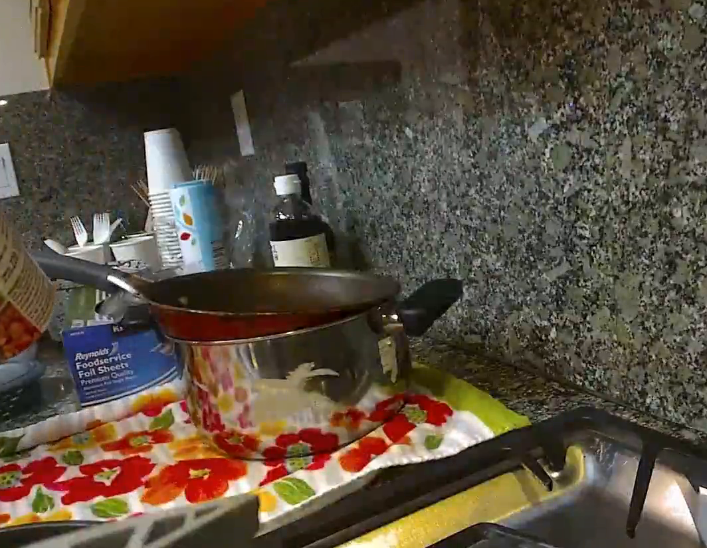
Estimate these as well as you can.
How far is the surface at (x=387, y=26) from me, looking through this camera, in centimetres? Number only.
70.2
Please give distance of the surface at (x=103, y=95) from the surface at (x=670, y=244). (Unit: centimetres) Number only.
142.8
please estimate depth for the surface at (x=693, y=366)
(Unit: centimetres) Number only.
41.8
